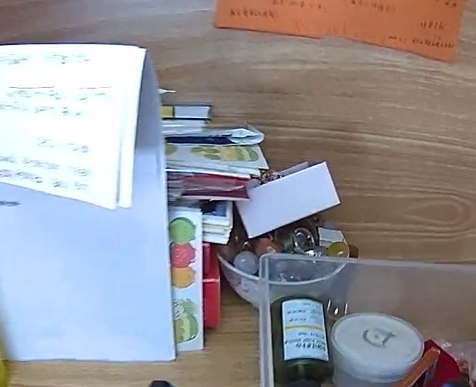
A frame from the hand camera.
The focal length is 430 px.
I'm trying to tell which is farther from the camera, pixel (426, 181) or the dark green bottle at (303, 345).
Pixel (426, 181).

Now determine: pixel (353, 170) or the white round lid at (373, 345), which is farther from the camera?
Pixel (353, 170).

Say whether pixel (178, 189) sits closer to the lens than pixel (220, 343) does. Reply YES or NO.
YES.

